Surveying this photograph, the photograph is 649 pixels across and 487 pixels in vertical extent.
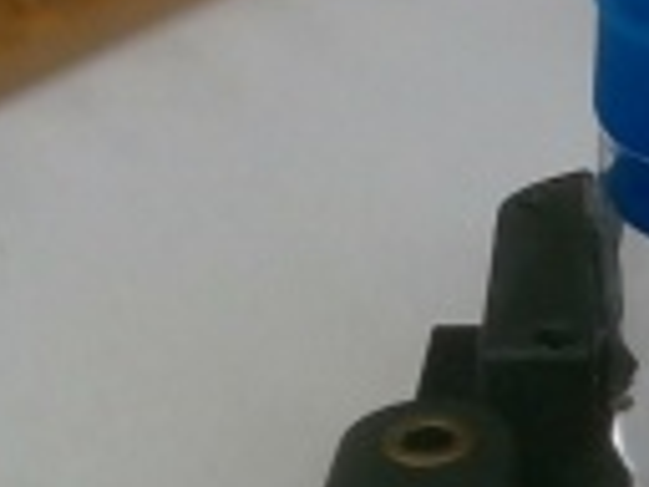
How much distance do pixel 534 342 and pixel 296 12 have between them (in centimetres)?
25.8

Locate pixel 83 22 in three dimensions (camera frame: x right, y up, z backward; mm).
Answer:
(-61, 59, -309)

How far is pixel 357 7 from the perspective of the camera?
0.320 m

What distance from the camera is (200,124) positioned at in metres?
0.293

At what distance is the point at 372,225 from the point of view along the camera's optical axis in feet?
0.859

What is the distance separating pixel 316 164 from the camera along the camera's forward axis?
0.278m

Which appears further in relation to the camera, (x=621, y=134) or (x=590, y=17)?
(x=590, y=17)

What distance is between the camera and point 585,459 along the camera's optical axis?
0.247 ft

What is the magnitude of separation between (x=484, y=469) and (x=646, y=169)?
2.1 cm

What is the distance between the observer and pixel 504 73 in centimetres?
29.3

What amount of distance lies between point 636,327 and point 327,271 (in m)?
0.177

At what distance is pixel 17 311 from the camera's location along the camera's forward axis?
258 mm

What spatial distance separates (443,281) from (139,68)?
0.113m

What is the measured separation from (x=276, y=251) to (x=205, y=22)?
0.092 metres

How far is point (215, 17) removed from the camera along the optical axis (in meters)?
0.324

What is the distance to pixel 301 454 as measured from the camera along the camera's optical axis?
0.732ft

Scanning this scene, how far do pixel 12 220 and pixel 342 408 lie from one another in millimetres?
97

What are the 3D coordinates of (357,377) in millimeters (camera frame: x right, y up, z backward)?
(8, -28, -233)

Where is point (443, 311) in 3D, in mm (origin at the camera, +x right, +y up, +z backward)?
(27, -15, -242)
